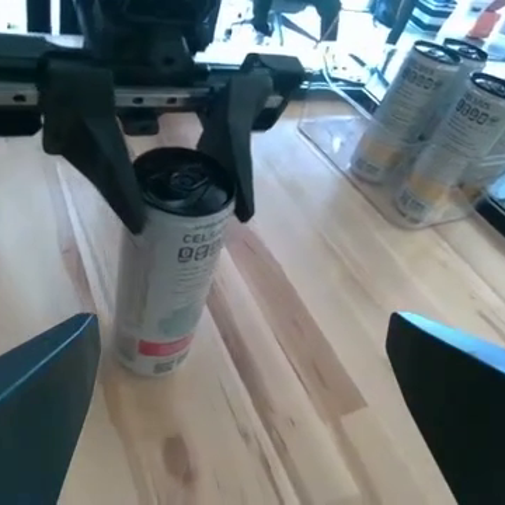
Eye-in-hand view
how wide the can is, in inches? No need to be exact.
2
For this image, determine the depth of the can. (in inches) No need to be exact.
9
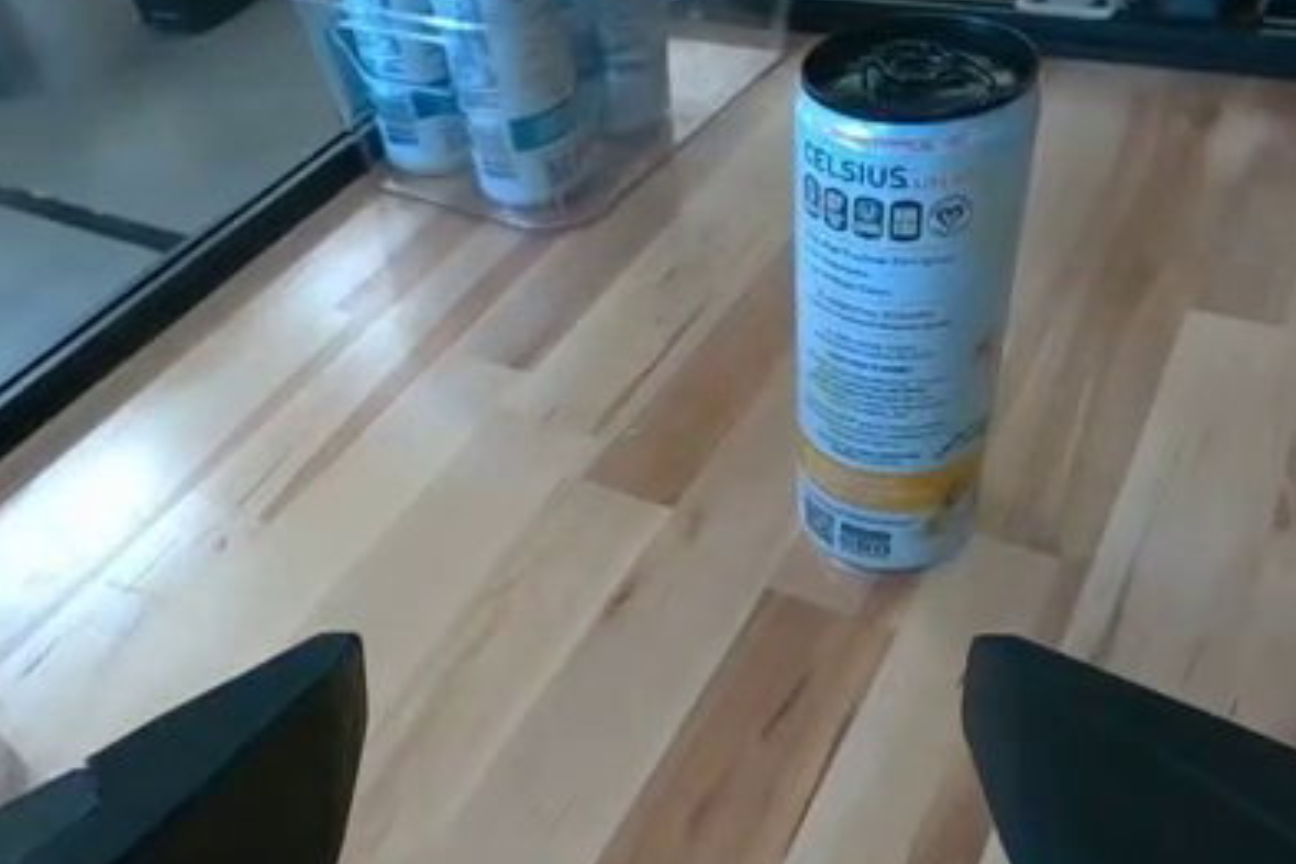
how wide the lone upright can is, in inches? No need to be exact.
2
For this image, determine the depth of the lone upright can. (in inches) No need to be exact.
10
